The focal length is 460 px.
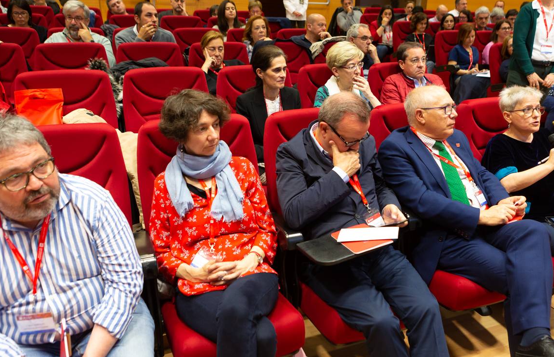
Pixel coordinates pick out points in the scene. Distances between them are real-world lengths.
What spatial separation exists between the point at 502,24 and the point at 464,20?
228 centimetres

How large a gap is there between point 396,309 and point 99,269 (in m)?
0.91

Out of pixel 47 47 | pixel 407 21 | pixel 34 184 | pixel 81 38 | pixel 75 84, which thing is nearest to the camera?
pixel 34 184

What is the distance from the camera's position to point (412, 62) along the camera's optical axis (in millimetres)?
2815

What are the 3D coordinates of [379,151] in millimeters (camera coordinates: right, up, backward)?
(421, 111, -1878)

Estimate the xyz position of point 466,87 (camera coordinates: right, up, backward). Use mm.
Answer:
(1848, 890, -4427)

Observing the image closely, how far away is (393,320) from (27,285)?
1019 mm

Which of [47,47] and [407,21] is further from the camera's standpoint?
[407,21]

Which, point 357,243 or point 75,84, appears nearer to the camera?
point 357,243

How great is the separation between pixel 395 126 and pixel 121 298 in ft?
4.62

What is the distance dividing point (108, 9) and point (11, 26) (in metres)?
2.20

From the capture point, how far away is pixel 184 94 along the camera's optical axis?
1573 mm

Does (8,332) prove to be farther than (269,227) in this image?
No

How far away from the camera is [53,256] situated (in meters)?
1.23

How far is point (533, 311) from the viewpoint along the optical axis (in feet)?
4.75

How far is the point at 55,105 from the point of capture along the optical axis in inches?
95.9

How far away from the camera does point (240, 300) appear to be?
1.30 meters

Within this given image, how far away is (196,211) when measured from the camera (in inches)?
59.9

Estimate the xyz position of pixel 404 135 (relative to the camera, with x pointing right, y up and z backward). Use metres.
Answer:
(0.52, 0.18, -1.87)

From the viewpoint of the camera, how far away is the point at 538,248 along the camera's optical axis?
1.56 m

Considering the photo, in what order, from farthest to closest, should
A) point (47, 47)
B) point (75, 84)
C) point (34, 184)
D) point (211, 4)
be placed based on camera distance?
1. point (211, 4)
2. point (47, 47)
3. point (75, 84)
4. point (34, 184)

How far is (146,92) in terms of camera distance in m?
2.64

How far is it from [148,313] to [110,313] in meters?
0.17
